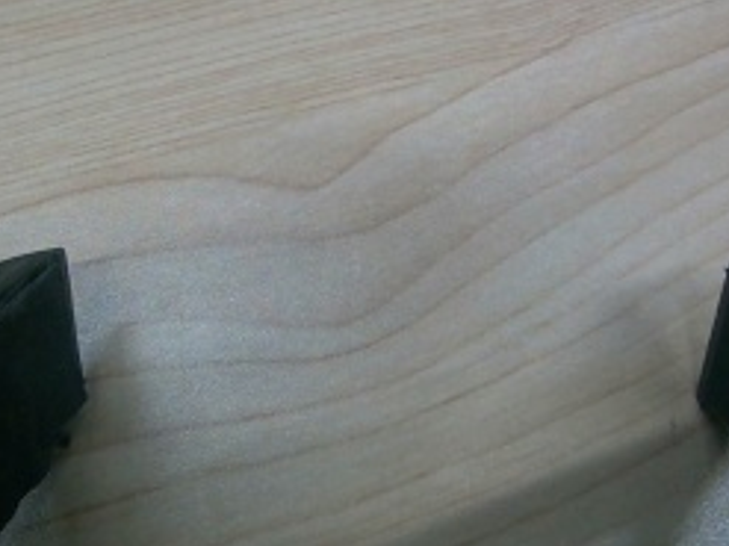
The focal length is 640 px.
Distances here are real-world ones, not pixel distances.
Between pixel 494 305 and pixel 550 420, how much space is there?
2.0 cm

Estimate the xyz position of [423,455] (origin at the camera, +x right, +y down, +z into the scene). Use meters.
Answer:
(0.009, 0.028, 0.100)

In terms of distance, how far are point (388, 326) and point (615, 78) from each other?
65 millimetres

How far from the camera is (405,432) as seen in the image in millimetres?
101

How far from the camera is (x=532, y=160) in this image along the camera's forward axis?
11.3 cm

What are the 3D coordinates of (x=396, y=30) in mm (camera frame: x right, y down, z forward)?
(6, -47, 123)

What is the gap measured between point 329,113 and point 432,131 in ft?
0.062

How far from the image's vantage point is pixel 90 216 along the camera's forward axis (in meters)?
0.104

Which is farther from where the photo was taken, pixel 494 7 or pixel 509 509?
pixel 494 7

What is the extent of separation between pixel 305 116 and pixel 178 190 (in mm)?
26

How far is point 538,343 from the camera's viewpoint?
10.7cm

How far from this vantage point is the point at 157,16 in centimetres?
12.2

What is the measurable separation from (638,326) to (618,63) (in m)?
0.051

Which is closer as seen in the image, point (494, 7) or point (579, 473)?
point (579, 473)

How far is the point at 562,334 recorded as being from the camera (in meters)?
0.108

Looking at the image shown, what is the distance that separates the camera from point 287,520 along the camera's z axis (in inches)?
3.77

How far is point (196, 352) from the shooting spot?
103mm

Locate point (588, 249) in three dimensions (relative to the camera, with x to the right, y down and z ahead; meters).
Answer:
(0.037, -0.004, 0.109)

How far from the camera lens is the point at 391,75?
11.9 centimetres
